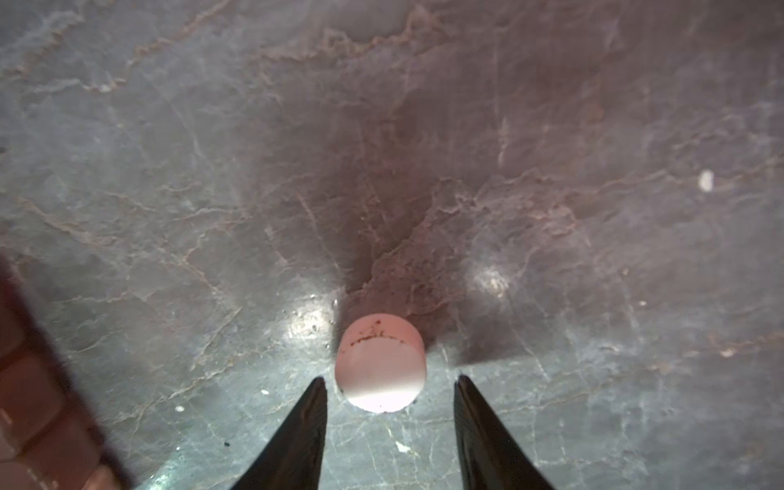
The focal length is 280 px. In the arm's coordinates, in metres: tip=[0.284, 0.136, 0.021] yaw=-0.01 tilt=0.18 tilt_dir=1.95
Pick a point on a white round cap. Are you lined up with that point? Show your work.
White round cap: at (380, 362)
Going straight down, the gripper lands at: (384, 395)
Offset right in the picture: about -0.001 m
Offset up in the picture: about 0.012 m
Picture right, in the arm's axes = (cos(yaw), sin(yaw)) = (cos(-0.01), sin(-0.01)) = (1.000, -0.010)
Picture up, in the arm's axes = (-sin(yaw), cos(yaw)) = (0.010, 1.000)
Move = offset right * picture right + offset up * picture up = -0.001 * (1.000, -0.010) + 0.012 * (0.010, 1.000) = (-0.001, 0.012) m
New position = tip + move = (0.284, 0.136) + (-0.001, 0.012) = (0.283, 0.148) m
Distance to move = sqrt((-0.001)^2 + 0.012^2) = 0.012 m
Lined up (within 0.02 m)? 0.012 < 0.02, so yes
